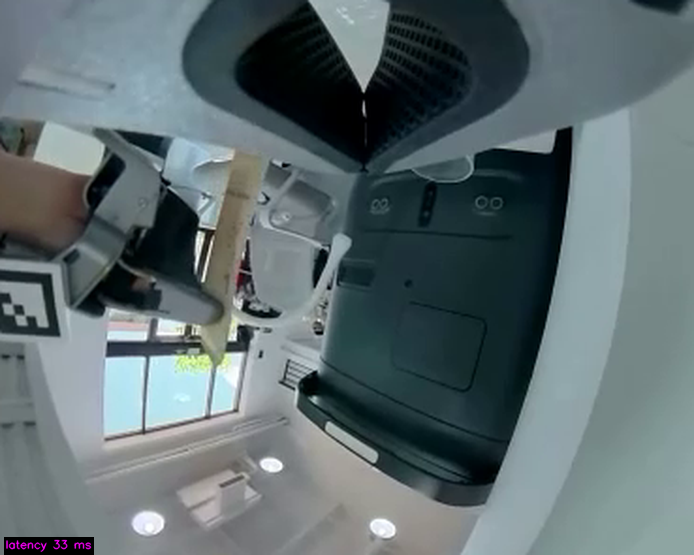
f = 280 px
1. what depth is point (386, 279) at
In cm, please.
55 centimeters
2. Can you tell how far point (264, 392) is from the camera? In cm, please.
634 centimeters
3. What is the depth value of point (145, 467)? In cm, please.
371 centimeters
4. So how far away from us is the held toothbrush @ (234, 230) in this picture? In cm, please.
24 centimeters
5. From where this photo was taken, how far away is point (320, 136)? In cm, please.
9 centimeters
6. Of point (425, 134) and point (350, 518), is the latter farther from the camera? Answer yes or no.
yes
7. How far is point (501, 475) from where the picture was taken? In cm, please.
28 centimeters
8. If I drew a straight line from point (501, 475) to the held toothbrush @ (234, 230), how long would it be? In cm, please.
42 centimeters
